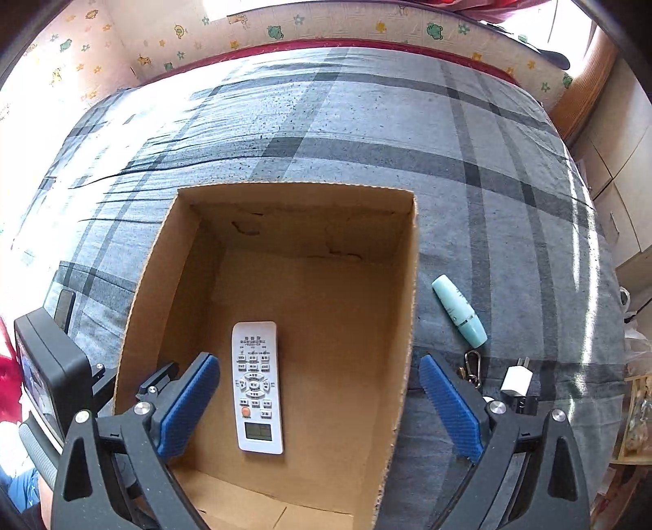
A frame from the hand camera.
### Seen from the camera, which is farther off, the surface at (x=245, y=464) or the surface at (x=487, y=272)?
The surface at (x=487, y=272)

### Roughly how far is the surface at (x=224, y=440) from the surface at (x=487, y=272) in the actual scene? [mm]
361 mm

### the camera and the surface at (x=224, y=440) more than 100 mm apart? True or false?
True

